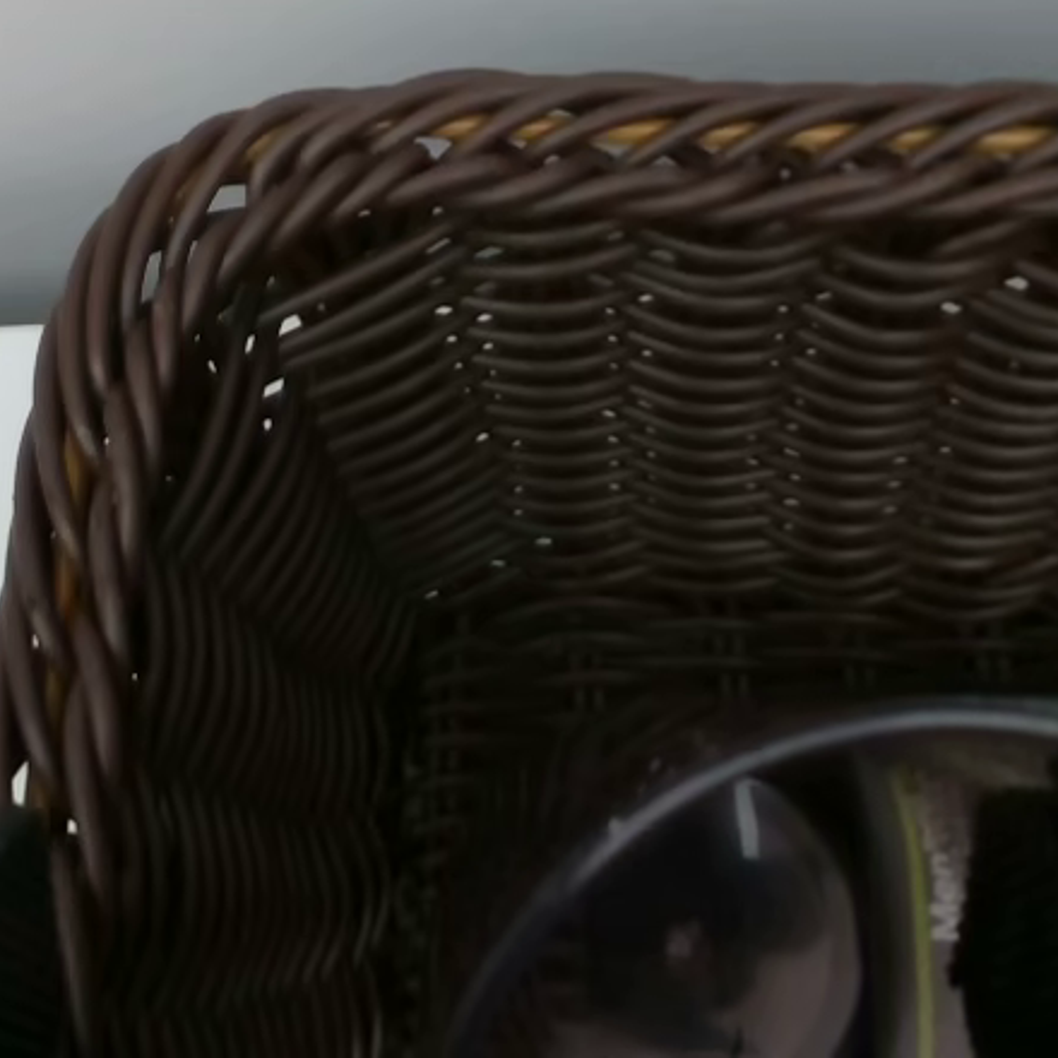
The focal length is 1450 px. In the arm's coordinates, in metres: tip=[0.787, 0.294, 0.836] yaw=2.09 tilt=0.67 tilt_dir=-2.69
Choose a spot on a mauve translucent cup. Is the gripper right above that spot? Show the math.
Mauve translucent cup: at (696, 900)
Where the gripper would land: (460, 861)
Error right in the image ≈ 0.030 m
Error up in the image ≈ -0.006 m
Image right, in the arm's axes = (cos(yaw), sin(yaw)) = (cos(2.09), sin(2.09)) = (-0.496, 0.868)
Image up, in the arm's axes = (-sin(yaw), cos(yaw)) = (-0.868, -0.496)
Move = error right × image right + error up × image up = 0.030 × (-0.496, 0.868) + (-0.006) × (-0.868, -0.496) = (-0.010, 0.029) m
Goal = tip + move = (0.787, 0.294) + (-0.010, 0.029) = (0.777, 0.323) m
Length of the move = √((-0.010)² + 0.029²) = 0.031 m
Lined up (within 0.02 m)? 0.031 ≥ 0.02, so no
